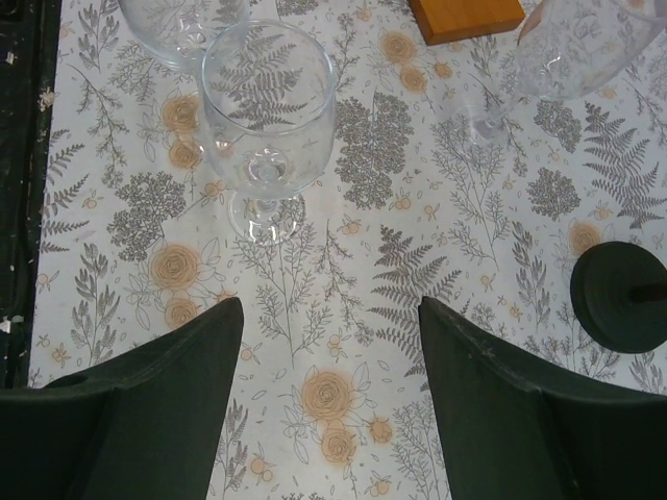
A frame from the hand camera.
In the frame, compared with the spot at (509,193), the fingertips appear lower.
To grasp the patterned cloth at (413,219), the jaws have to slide right.
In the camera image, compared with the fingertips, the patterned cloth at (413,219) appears higher.
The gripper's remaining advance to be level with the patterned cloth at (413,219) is 204 mm.
